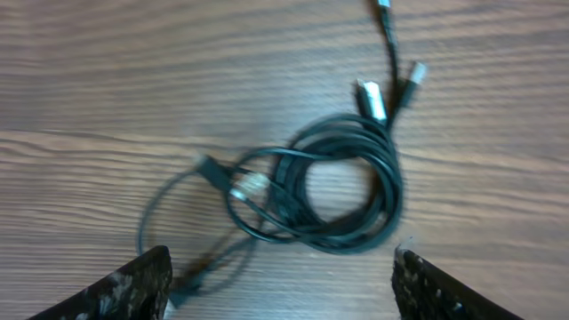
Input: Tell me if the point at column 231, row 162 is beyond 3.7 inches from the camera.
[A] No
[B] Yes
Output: [B] Yes
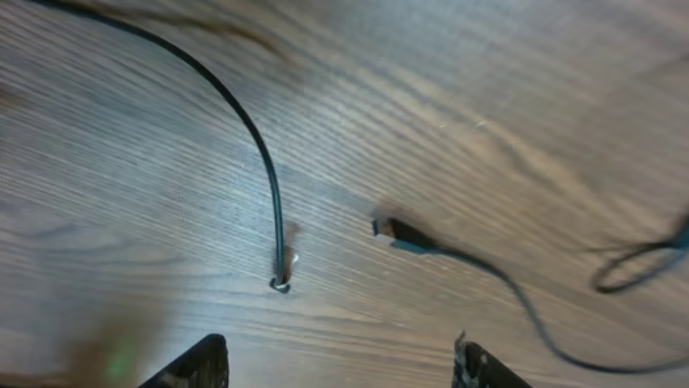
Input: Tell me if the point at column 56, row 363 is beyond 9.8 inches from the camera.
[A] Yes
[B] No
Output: [A] Yes
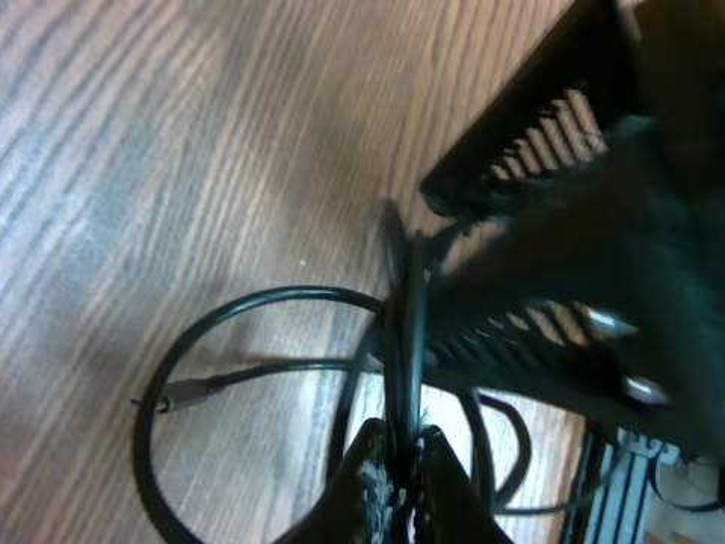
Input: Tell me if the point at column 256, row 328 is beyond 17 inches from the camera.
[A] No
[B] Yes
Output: [A] No
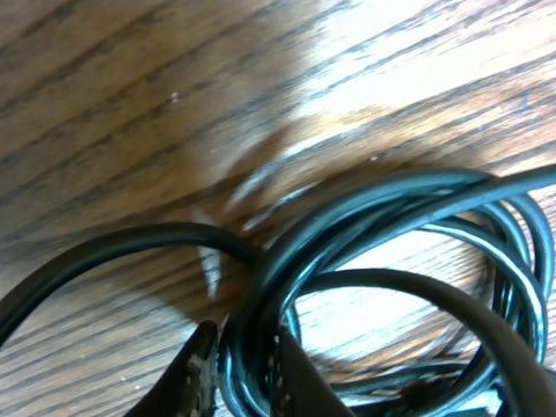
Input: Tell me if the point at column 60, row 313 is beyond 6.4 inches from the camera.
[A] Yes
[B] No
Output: [B] No
